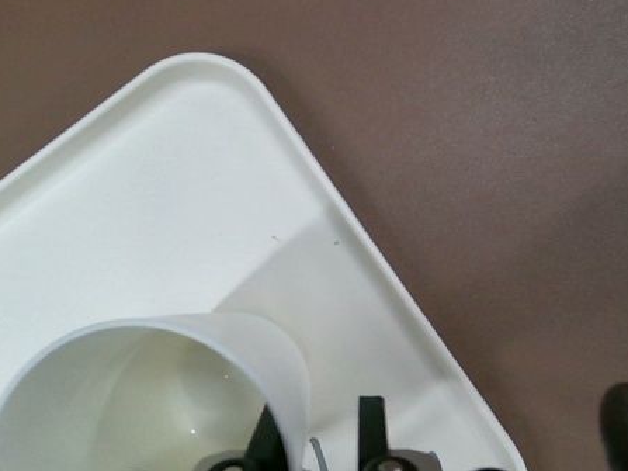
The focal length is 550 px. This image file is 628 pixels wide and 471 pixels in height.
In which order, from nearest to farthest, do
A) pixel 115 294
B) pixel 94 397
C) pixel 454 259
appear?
pixel 94 397 < pixel 454 259 < pixel 115 294

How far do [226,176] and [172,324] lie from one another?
63mm

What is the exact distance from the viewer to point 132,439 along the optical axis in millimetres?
194

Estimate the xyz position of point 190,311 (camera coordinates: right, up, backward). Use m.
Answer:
(-0.048, -0.030, -0.217)

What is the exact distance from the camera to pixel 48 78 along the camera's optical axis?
0.752 ft

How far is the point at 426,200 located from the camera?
0.204 meters

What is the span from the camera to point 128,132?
219mm

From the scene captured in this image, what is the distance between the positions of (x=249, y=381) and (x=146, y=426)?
39mm

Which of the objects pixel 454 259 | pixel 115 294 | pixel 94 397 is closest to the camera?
pixel 94 397

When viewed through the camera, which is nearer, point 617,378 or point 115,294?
point 617,378

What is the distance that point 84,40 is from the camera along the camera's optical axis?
0.743ft

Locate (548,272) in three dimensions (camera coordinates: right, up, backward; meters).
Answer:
(0.087, -0.014, -0.196)

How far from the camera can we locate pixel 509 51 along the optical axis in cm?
19.8

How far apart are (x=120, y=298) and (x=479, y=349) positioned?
0.463ft

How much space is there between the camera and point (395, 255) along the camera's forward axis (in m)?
0.206

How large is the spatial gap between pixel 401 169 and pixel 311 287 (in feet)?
0.186

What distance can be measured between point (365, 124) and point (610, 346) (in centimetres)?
12.3

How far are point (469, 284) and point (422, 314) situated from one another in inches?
0.88

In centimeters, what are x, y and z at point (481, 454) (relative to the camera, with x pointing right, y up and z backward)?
(6.2, -8.2, -19.8)

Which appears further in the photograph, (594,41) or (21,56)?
(21,56)

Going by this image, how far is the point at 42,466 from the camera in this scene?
158 millimetres

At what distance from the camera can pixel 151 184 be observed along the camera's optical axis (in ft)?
0.718
